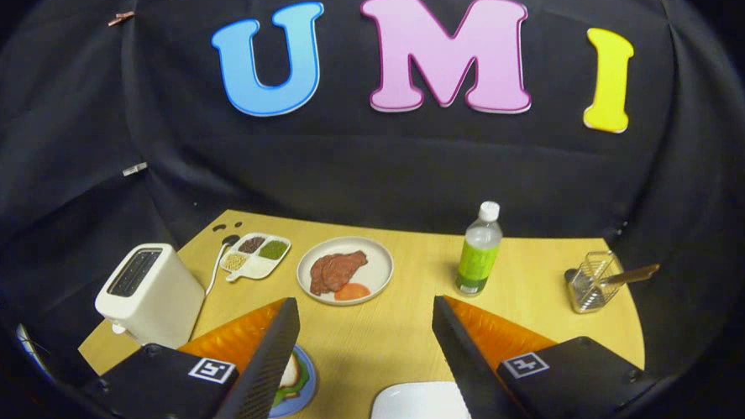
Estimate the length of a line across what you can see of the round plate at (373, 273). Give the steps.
Real span ≈ 19.9 cm
Edge pixels: (297, 271), (392, 271)
Span in pixels = 392 − 297 = 95 px
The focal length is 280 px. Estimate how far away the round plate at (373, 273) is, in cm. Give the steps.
Distance = focal length × real span / span in pixels = 280 × 19.9 / 95 = 58.7 cm
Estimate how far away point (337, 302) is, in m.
0.460
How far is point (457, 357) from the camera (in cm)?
9.9
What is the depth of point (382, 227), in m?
0.756
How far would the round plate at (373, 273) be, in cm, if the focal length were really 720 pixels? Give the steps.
Distance = focal length × real span / span in pixels = 720 × 19.9 / 95 = 150.8 cm
